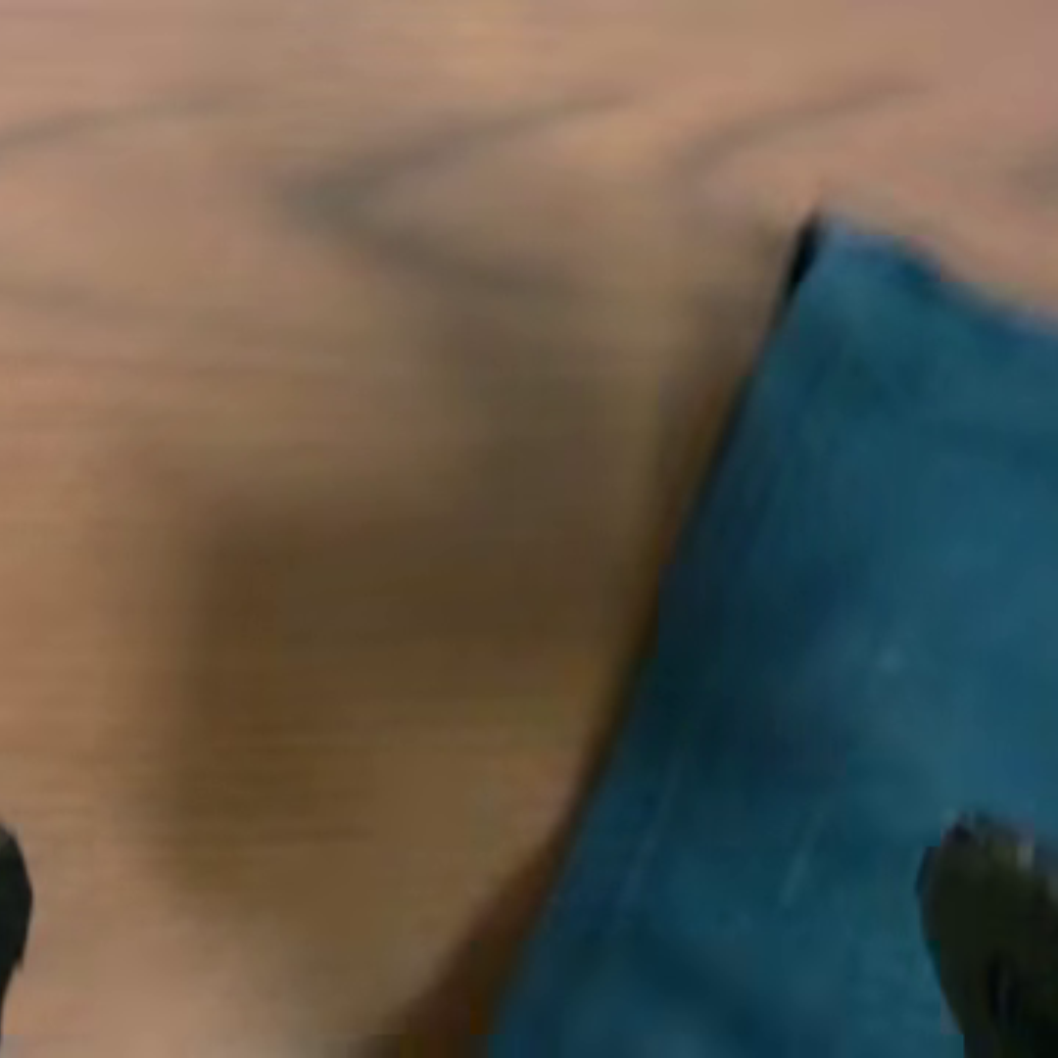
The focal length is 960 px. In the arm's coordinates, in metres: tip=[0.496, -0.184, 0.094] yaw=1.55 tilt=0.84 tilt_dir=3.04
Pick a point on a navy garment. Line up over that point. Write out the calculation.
Navy garment: at (1035, 601)
Going straight down, the gripper lands at: (426, 889)
Gap right in the image ≈ 0.136 m
Gap up in the image ≈ 0.062 m
Image right, in the arm's axes = (cos(yaw), sin(yaw)) = (cos(1.55), sin(1.55)) = (0.021, 1.000)
Image up, in the arm's axes = (-sin(yaw), cos(yaw)) = (-1.000, 0.021)
Move = gap right * image right + gap up * image up = 0.136 * (0.021, 1.000) + 0.062 * (-1.000, 0.021) = (-0.059, 0.137) m
Goal = tip + move = (0.496, -0.184) + (-0.059, 0.137) = (0.437, -0.047) m
Length of the move = sqrt((-0.059)^2 + 0.137^2) = 0.149 m
Lined up before the move (within 0.02 m)? 0.149 >= 0.02, so no
